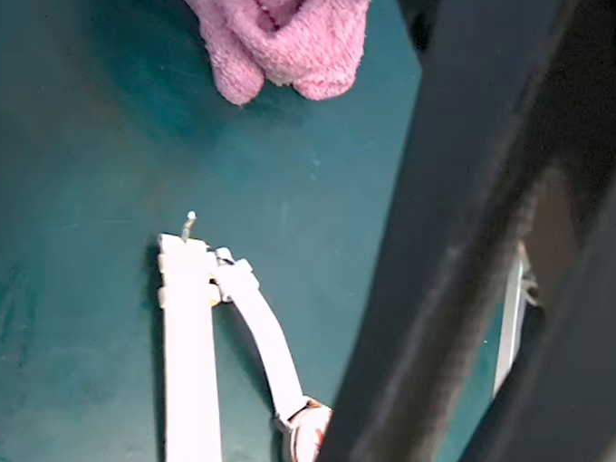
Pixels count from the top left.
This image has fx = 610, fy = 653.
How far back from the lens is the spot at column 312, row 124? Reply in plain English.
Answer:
Maybe 290 mm.
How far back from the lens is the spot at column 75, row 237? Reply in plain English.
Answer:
Maybe 203 mm.
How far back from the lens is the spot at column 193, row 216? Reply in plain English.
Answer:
Maybe 229 mm.
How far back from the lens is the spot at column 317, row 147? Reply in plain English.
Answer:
Maybe 284 mm.
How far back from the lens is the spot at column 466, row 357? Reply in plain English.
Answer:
Maybe 60 mm.
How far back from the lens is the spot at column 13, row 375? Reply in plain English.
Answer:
Maybe 179 mm.
